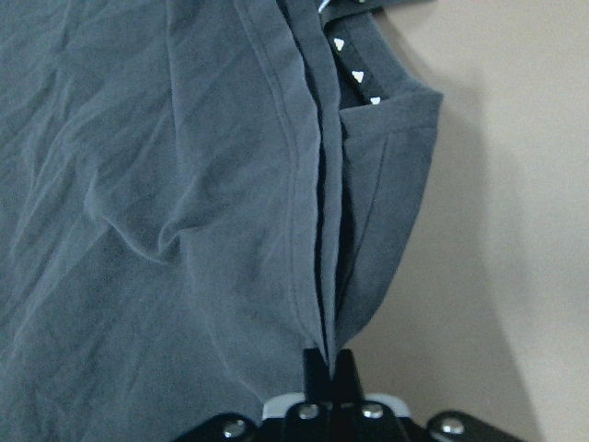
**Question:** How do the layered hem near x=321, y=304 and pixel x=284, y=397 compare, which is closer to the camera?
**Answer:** pixel x=284, y=397

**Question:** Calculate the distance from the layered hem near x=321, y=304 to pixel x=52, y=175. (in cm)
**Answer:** 19.7

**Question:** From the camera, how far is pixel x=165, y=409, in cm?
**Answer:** 20.7

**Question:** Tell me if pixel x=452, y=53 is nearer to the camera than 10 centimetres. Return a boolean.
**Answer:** false

